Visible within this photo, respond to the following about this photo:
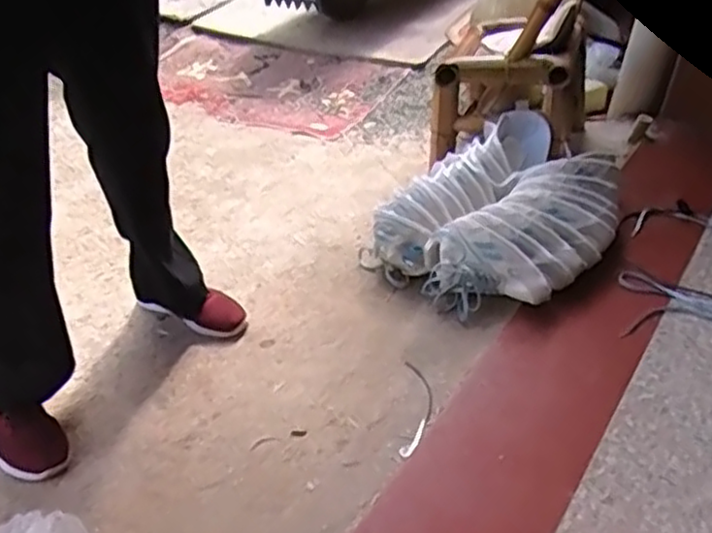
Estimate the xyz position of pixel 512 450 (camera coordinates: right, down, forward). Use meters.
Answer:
(0.219, 0.257, 1.011)

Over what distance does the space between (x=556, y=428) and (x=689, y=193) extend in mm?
704

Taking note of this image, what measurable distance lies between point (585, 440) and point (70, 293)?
995 mm

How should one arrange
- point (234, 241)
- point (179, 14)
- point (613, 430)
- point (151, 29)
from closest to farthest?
point (151, 29) → point (613, 430) → point (234, 241) → point (179, 14)

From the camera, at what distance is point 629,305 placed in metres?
1.25

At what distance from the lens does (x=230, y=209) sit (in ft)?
5.25

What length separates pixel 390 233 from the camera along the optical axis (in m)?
1.30

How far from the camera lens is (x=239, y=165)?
69.16 inches

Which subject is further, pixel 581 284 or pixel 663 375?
pixel 581 284

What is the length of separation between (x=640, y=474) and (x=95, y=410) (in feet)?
2.76

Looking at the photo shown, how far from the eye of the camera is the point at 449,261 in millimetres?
1243

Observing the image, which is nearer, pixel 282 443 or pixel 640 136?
pixel 282 443

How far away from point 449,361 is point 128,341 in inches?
22.61

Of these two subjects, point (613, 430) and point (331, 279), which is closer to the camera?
point (613, 430)

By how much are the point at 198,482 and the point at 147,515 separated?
8.0 cm

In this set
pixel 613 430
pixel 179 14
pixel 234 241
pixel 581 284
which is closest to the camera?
pixel 613 430

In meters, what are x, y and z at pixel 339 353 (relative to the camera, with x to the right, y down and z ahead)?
(-0.027, 0.146, 1.217)

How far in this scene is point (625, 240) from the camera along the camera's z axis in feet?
4.48

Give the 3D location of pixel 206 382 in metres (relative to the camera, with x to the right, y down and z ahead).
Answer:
(-0.249, 0.193, 1.200)

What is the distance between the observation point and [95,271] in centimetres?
148.9

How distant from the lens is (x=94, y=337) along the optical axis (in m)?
1.32

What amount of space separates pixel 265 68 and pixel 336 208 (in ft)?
2.53

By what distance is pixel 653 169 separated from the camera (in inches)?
60.91
